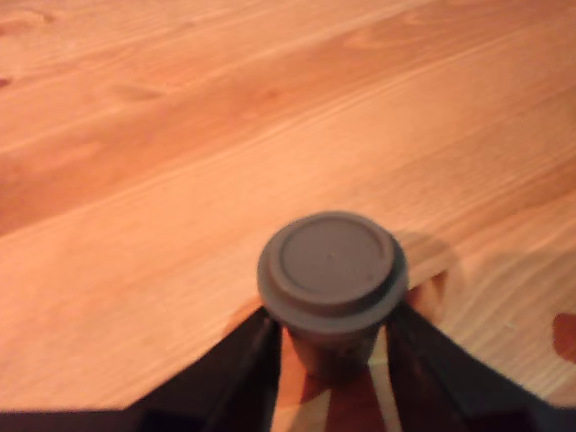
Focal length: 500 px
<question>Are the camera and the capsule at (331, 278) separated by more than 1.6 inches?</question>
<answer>yes</answer>
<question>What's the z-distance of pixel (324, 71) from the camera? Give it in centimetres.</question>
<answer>around 23.7 centimetres</answer>
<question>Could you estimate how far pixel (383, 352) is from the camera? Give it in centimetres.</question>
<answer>around 14.8 centimetres</answer>
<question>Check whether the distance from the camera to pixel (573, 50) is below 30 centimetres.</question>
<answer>yes</answer>
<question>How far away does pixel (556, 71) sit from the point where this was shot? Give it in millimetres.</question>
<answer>around 227 millimetres</answer>
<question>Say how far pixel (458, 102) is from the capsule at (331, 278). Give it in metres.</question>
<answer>around 0.147 metres</answer>
